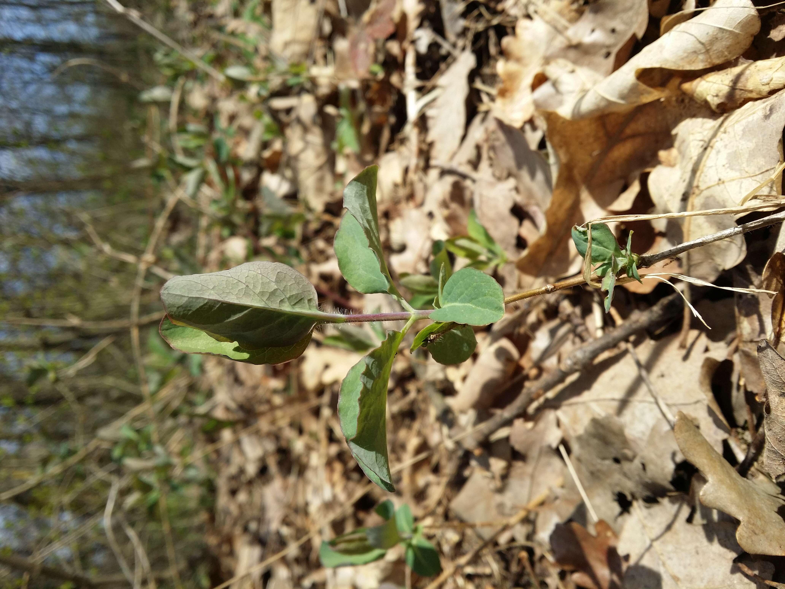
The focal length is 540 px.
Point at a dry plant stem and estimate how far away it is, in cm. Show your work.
Location: (576, 365)
Edges: (463, 442), (678, 294)
Apparent size = √((678 - 463)² + (442 - 294)²) = 261 px
Actual size ≈ 8.1 cm
Depth = focal length · actual size / apparent size = 540 · 8.1 / 261 = 16.8 cm
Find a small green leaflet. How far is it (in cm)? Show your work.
Location: (247, 304)
Edges: (161, 298), (341, 318)
Apparent size = √((341 - 161)² + (318 - 298)²) = 181 px
Actual size ≈ 3.9 cm
Depth = focal length · actual size / apparent size = 540 · 3.9 / 181 = 11.6 cm
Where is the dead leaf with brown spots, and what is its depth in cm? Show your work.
Location: (450, 108)
Edges: (437, 162), (464, 51)
Apparent size = √((464 - 437)² + (162 - 51)²) = 114 px
Actual size ≈ 5.1 cm
Depth = focal length · actual size / apparent size = 540 · 5.1 / 114 = 24.2 cm
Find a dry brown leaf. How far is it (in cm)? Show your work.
Location: (596, 173)
Edges: (522, 272), (662, 100)
Apparent size = √((662 - 522)² + (272 - 100)²) = 222 px
Actual size ≈ 6.9 cm
Depth = focal length · actual size / apparent size = 540 · 6.9 / 222 = 16.8 cm
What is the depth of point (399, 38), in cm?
28.0
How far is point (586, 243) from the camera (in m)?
0.123
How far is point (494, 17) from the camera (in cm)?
22.3
